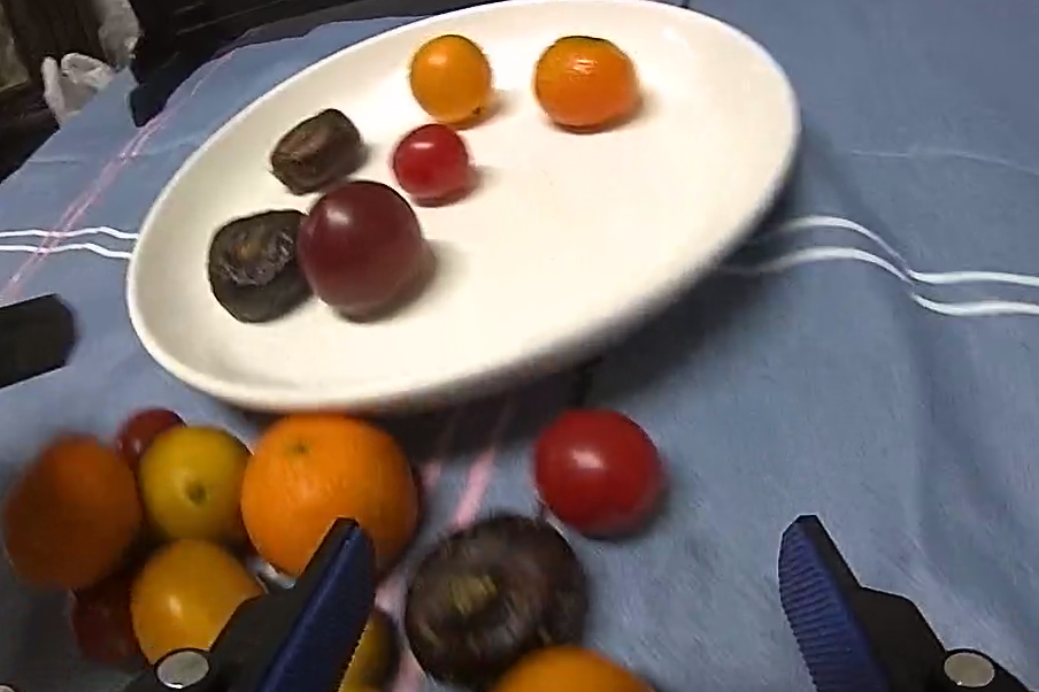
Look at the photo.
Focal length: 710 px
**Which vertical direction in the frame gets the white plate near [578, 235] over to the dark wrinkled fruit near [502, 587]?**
down

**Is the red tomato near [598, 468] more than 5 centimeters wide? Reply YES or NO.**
NO

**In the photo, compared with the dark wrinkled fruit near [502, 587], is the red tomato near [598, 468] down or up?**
up

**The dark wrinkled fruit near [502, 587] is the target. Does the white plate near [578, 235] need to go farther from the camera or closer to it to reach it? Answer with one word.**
closer

